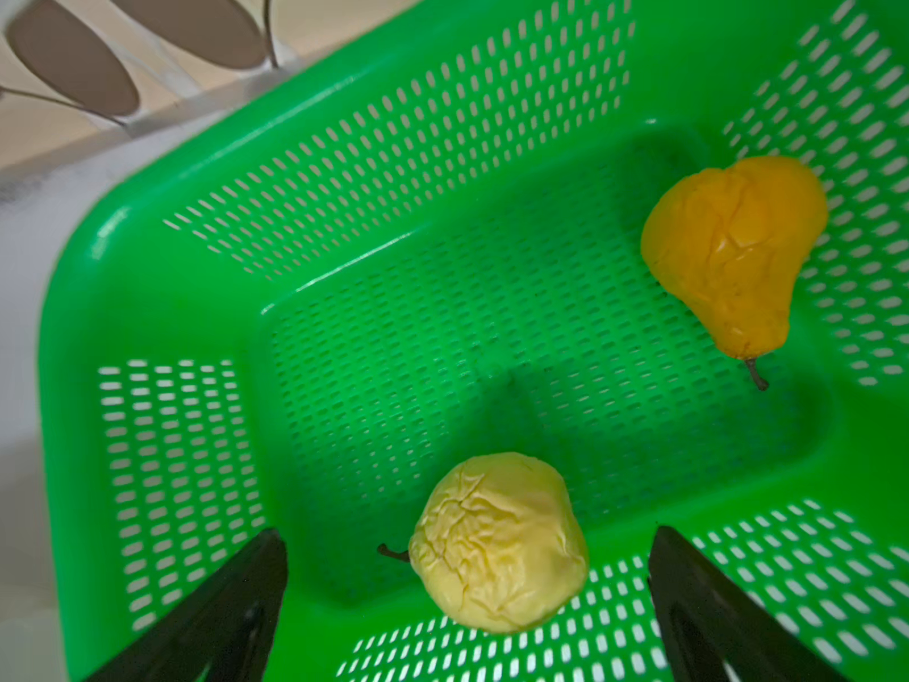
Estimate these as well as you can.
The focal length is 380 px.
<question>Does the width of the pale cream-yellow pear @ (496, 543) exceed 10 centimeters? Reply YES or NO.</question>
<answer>NO</answer>
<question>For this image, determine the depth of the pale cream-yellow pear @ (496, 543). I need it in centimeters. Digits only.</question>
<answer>15</answer>
